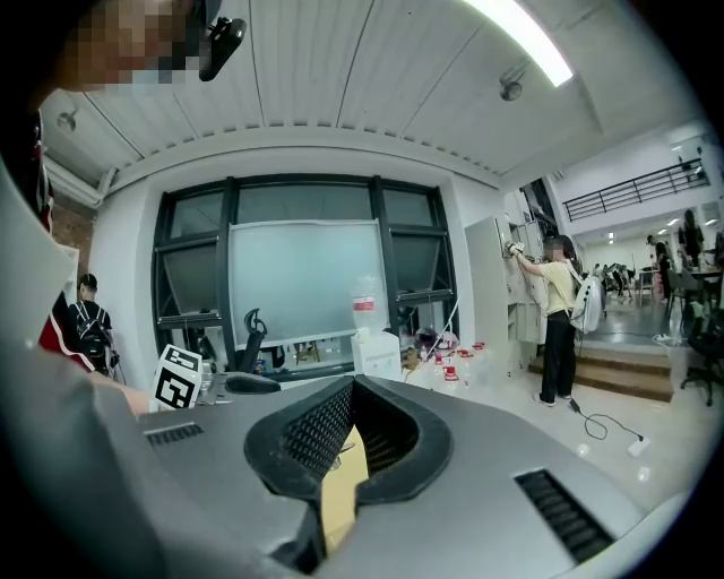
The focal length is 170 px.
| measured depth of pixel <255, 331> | 3 ft |
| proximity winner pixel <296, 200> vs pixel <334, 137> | pixel <334, 137> |
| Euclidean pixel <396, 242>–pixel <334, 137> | 4 ft |
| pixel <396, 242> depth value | 6 ft |
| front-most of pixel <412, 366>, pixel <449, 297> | pixel <412, 366> |
